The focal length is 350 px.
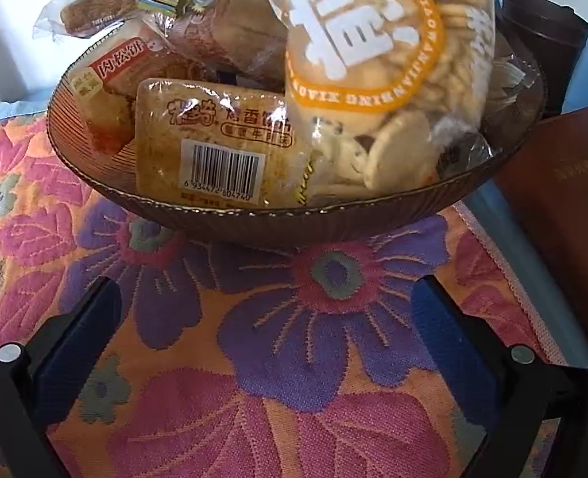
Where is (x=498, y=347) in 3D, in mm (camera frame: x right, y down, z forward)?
(50, 28, 74)

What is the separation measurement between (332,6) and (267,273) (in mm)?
123

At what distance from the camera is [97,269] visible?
0.17 meters

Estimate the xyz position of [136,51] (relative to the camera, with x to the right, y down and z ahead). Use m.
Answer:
(-0.085, -0.099, 0.158)

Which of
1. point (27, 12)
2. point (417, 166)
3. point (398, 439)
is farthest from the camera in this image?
point (27, 12)

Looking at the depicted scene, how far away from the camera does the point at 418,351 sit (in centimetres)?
14.7

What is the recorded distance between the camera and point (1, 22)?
242mm

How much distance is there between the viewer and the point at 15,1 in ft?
0.76

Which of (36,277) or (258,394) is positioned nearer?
(258,394)

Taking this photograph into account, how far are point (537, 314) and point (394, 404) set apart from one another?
0.309 feet

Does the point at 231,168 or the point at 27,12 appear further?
the point at 27,12

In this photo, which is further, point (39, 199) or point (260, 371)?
point (39, 199)

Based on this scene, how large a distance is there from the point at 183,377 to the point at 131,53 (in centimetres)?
16.7

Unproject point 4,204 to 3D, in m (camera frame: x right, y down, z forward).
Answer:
(-0.209, -0.016, 0.194)

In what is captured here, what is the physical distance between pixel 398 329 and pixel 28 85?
18.25 inches

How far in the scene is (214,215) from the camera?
10.2 centimetres

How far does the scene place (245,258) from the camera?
0.579 ft

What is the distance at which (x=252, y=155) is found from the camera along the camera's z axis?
128 mm

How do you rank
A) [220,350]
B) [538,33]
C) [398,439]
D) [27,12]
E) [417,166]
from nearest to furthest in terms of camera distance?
[417,166], [398,439], [220,350], [538,33], [27,12]

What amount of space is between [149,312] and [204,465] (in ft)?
0.25

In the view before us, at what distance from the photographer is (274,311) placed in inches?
6.32

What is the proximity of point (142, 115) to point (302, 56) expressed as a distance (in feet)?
0.27

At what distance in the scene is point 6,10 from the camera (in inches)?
9.19
